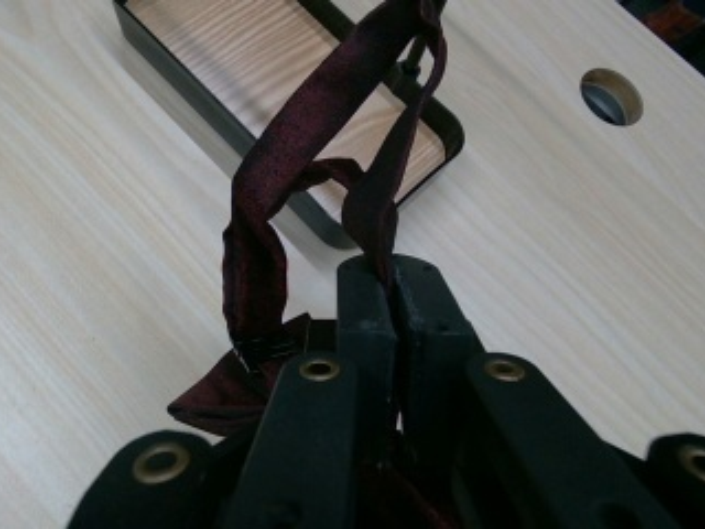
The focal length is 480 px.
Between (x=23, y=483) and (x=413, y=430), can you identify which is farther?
(x=23, y=483)

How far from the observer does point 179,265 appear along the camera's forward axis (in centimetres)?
24.0

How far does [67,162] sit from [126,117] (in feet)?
0.130

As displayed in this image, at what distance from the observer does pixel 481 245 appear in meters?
0.279

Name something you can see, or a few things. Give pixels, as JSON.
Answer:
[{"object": "dark red bow tie strap", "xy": [261, 208]}]

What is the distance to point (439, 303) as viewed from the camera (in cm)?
8.6

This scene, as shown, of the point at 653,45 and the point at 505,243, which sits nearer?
the point at 505,243

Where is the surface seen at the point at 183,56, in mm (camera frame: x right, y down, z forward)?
(-96, -119, 270)

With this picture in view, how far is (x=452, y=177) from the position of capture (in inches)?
11.45

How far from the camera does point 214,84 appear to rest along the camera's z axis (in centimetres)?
26.9

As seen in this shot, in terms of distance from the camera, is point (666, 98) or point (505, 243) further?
point (666, 98)

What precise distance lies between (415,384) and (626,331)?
252mm

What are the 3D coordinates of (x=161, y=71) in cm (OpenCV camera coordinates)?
(-10.8, -10.9, 26.8)

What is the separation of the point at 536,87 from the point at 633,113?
0.081 m

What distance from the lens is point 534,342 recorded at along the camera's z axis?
0.266m

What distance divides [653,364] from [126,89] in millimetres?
338

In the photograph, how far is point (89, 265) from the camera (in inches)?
9.08

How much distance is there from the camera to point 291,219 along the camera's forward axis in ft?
0.855
